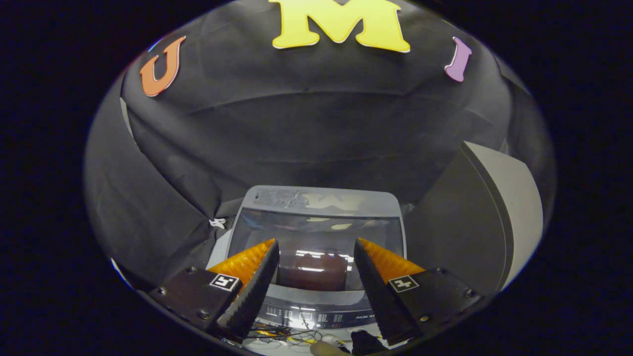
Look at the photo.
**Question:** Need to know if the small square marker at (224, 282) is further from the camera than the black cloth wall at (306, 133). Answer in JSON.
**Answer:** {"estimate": false}

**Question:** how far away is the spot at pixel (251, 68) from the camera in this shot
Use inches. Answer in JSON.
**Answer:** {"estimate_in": 11.9}

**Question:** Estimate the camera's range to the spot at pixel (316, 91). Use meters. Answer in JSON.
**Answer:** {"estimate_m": 0.390}

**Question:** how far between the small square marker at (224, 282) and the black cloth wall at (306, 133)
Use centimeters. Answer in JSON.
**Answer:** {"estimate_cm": 53.0}

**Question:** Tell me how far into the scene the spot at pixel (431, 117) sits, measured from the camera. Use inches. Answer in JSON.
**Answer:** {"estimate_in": 17.6}

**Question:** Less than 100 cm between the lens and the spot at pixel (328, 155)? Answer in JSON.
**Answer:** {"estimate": true}

